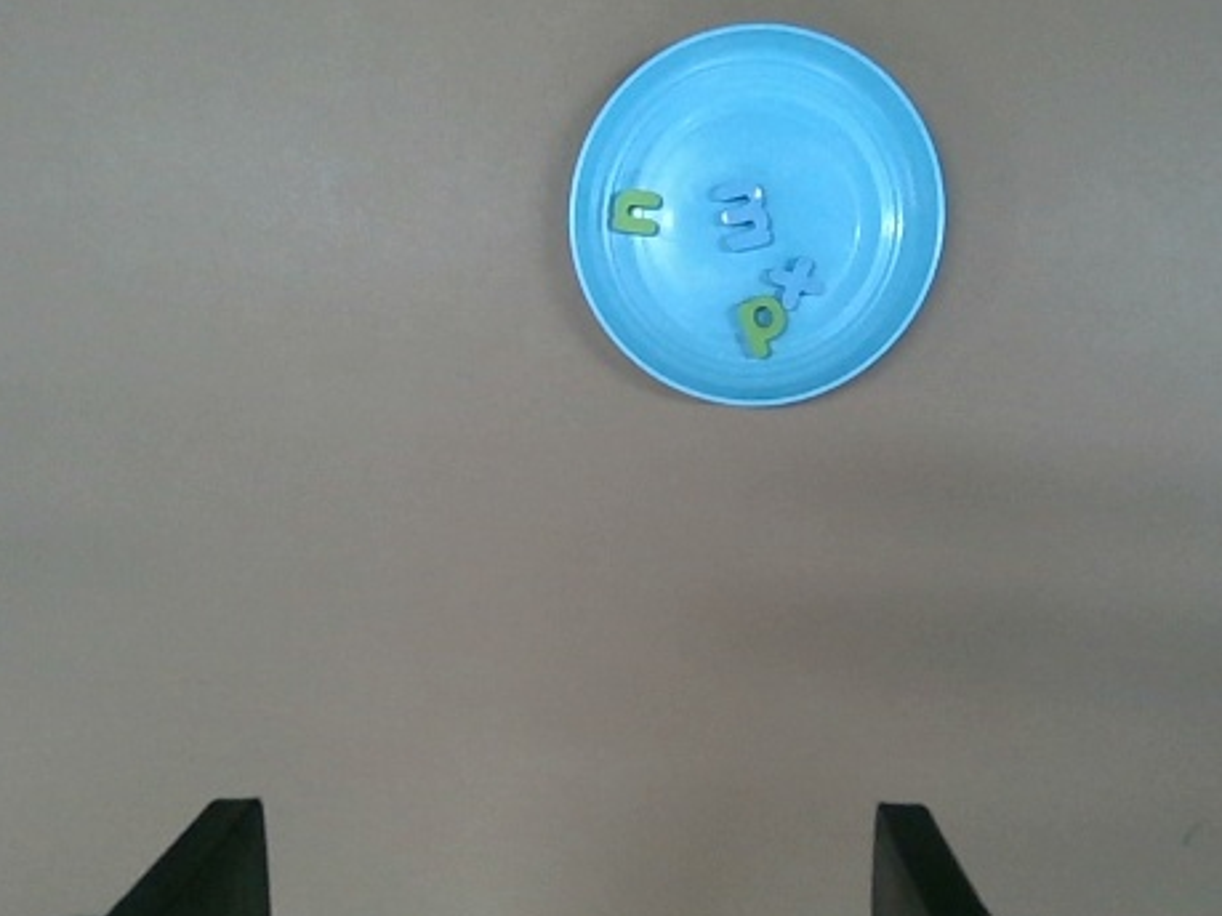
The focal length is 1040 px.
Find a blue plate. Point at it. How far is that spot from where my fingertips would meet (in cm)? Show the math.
Where the fingertips would meet: at (569, 862), depth ~ 16.4 cm
Blue plate: at (760, 187), depth ~ 56.5 cm
Ahead = object depth - fingertip depth = 56.5 - 16.4 = 40.1 cm
Right of the fingertips ~ 7.9 cm
Down from the fingertips ~ -21.8 cm
Straight-line distance = sqrt(ahead**2 + right**2 + down**2) = sqrt(40.1**2 + 7.9**2 + (-21.8)**2) = 46.3 cm
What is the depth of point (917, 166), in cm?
54.6
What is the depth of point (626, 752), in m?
0.626
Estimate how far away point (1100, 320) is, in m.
0.576
